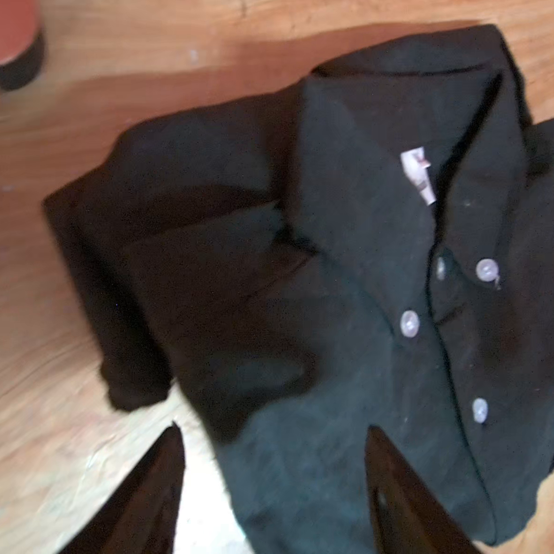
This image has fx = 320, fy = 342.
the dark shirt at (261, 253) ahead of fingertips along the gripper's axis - 0.037m
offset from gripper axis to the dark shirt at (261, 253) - left by 0.003m; up by 0.042m
